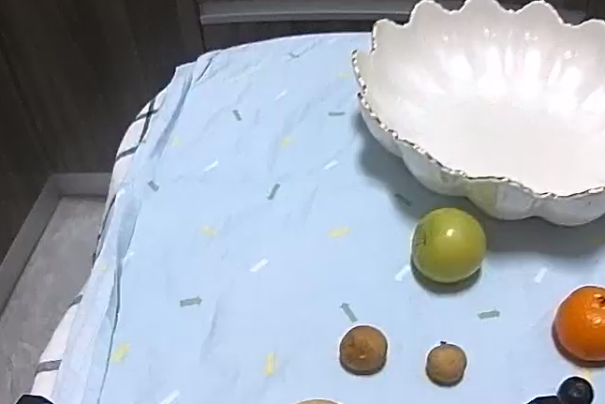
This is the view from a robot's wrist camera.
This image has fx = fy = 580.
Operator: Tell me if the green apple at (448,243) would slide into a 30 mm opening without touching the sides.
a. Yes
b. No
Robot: b
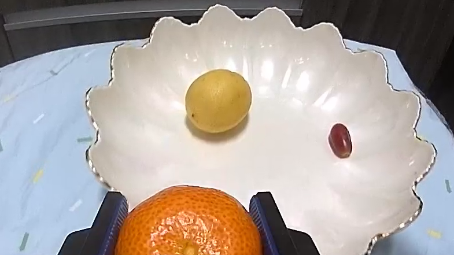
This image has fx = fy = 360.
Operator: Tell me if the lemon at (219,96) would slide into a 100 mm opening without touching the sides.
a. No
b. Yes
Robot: b
